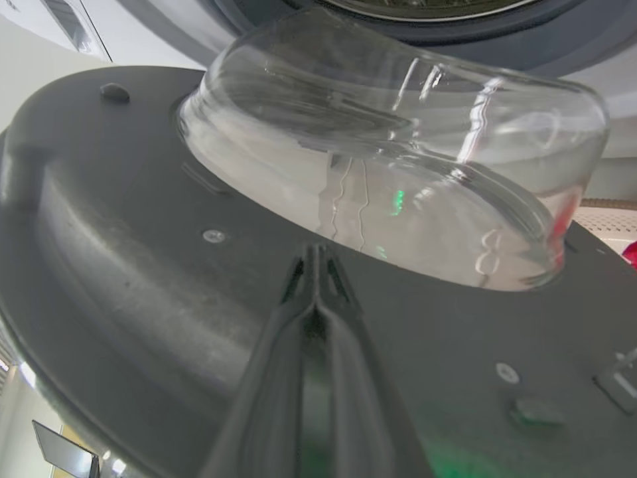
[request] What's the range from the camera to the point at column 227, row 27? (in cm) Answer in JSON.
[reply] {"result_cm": 29.2}
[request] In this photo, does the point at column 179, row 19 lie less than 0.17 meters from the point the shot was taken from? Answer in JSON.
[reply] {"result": false}
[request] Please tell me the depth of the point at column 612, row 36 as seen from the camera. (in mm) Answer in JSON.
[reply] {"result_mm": 223}
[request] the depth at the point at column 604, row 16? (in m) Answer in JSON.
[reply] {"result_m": 0.212}
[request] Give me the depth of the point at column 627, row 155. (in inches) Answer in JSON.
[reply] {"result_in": 16.1}
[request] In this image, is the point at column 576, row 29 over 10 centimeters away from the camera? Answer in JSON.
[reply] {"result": true}
